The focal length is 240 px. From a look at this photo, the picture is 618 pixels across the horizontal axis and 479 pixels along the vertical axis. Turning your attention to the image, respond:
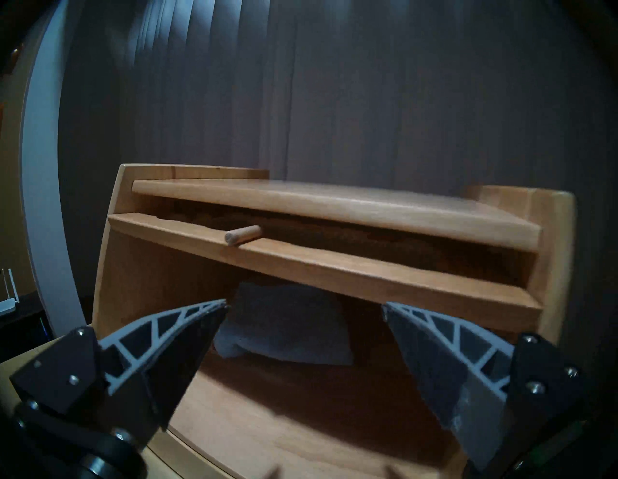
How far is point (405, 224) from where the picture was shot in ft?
0.43

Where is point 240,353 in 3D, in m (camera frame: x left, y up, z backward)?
(0.078, -0.138, -0.271)

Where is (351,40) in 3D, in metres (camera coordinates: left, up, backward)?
(-0.183, 0.789, -0.834)

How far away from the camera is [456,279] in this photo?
0.403 feet

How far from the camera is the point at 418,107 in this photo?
2.590 ft

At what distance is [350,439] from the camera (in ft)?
0.59

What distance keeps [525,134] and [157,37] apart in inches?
87.91

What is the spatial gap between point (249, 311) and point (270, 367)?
0.07 metres

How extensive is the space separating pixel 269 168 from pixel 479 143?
84.0 cm

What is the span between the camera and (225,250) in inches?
6.46

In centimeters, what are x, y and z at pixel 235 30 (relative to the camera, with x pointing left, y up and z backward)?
(35.9, 105.9, -103.2)

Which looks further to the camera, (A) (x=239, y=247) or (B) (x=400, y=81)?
(B) (x=400, y=81)

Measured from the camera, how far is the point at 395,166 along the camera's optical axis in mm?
870

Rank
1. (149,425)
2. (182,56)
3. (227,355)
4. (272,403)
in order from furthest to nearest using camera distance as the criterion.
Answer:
(182,56) > (227,355) > (272,403) > (149,425)

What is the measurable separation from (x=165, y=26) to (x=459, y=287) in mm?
2194

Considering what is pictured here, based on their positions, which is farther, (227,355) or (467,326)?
(227,355)

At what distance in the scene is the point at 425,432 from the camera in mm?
182

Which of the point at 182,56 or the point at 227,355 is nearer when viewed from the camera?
the point at 227,355

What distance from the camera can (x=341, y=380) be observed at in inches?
9.73

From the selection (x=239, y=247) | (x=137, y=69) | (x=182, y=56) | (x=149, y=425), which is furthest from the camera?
(x=137, y=69)

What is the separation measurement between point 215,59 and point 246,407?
1.51 m

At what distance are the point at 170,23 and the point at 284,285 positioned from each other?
2.00 m

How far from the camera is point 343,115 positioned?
90.6 cm
